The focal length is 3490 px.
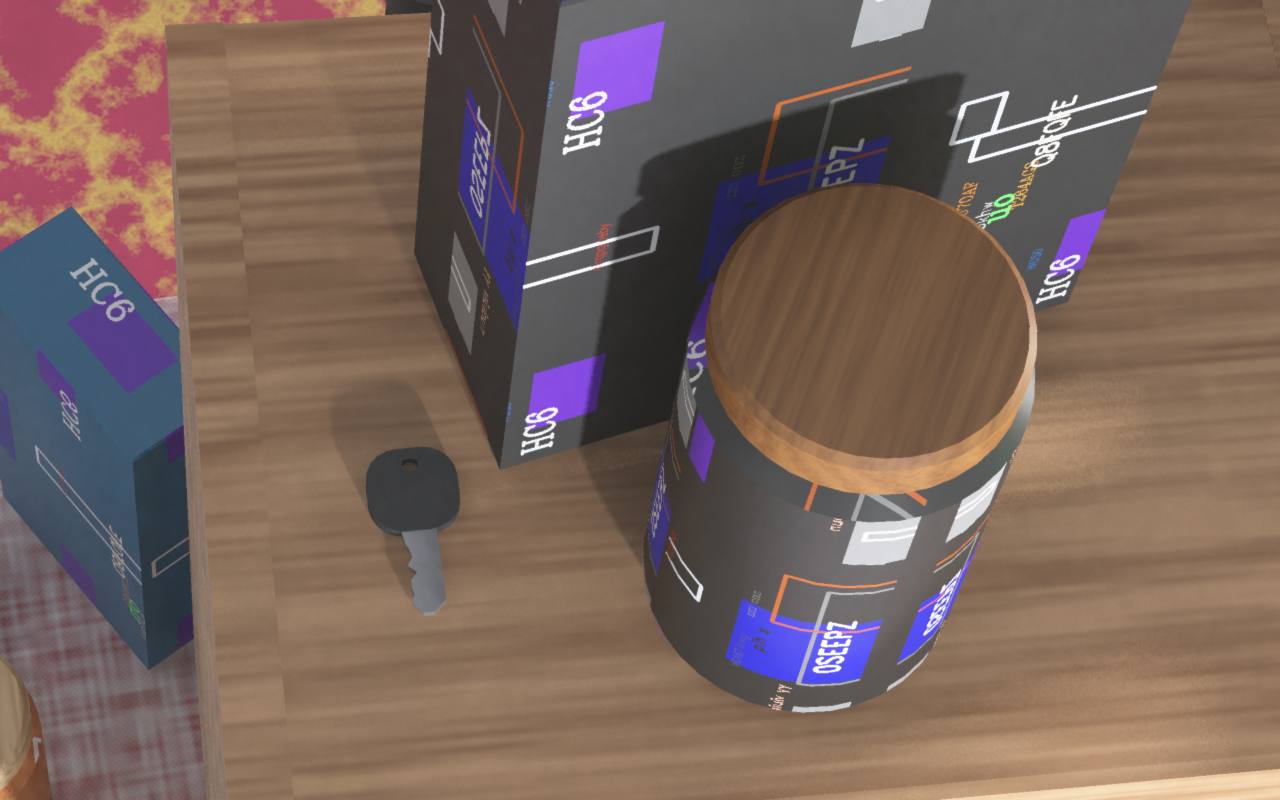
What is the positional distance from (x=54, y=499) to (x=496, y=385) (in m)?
0.43

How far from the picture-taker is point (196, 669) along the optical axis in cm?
124.8

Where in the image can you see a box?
(97, 430)

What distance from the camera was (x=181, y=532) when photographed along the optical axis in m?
1.18

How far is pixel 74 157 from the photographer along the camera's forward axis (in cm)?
225.6

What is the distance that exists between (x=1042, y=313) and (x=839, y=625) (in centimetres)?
14.4

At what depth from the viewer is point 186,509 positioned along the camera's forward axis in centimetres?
117.0

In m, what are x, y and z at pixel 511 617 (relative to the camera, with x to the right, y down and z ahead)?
(-0.031, 0.052, 0.841)

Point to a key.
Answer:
(416, 513)

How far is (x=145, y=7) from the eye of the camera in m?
2.31

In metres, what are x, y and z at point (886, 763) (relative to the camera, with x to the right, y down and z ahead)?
(0.059, 0.087, 0.833)

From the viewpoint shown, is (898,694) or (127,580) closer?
(898,694)

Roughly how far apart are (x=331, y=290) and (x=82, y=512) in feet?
1.14

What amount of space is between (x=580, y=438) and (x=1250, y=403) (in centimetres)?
17.3

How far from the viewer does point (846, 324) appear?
0.74 metres

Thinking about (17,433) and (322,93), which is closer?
(322,93)

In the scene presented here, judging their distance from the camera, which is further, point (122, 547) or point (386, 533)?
point (122, 547)

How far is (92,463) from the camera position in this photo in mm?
1152

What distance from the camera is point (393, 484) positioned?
852 mm
